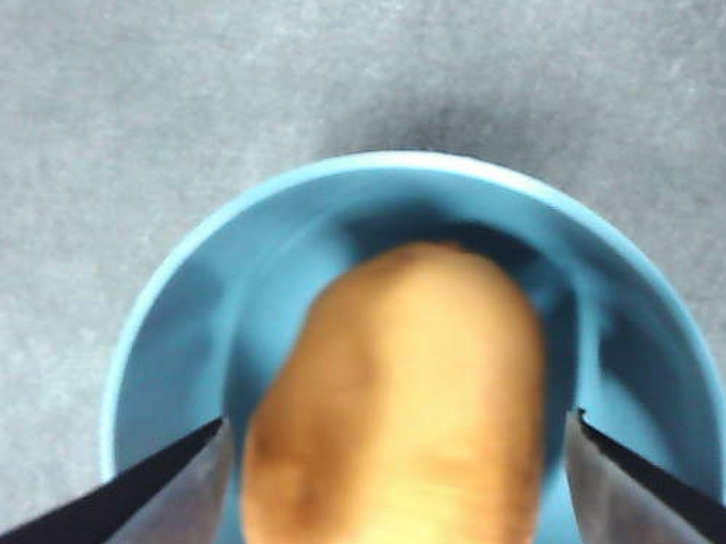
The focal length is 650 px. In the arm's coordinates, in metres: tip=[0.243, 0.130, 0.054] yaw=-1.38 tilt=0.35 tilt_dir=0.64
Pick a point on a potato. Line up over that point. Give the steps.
Potato: at (405, 442)
Where the gripper would land: (406, 434)
Offset right in the image: about 0.003 m
Offset up in the image: about 0.003 m
Image right, in the arm's axes = (cos(yaw), sin(yaw)) = (cos(-1.38), sin(-1.38)) = (0.190, -0.982)
Image up, in the arm's axes = (-sin(yaw), cos(yaw)) = (0.982, 0.190)
Move = offset right * image right + offset up * image up = 0.003 * (0.190, -0.982) + 0.003 * (0.982, 0.190) = (0.004, -0.002) m
New position = tip + move = (0.243, 0.130) + (0.004, -0.002) = (0.247, 0.128) m
Distance to move = sqrt(0.004^2 + (-0.002)^2) = 0.004 m
Already lined up (within 0.02 m)? 0.004 < 0.02, so yes
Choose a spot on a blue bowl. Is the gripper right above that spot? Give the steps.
Blue bowl: at (178, 310)
Where the gripper would land: (406, 434)
Offset right in the image: about -0.048 m
Offset up in the image: about 0.025 m
Image right, in the arm's axes = (cos(yaw), sin(yaw)) = (cos(-1.38), sin(-1.38)) = (0.190, -0.982)
Image up, in the arm's axes = (-sin(yaw), cos(yaw)) = (0.982, 0.190)
Move = offset right * image right + offset up * image up = -0.048 * (0.190, -0.982) + 0.025 * (0.982, 0.190) = (0.015, 0.052) m
New position = tip + move = (0.243, 0.130) + (0.015, 0.052) = (0.258, 0.182) m
Distance to move = sqrt(0.015^2 + 0.052^2) = 0.054 m
Lined up (within 0.02 m)? 0.054 >= 0.02, so no
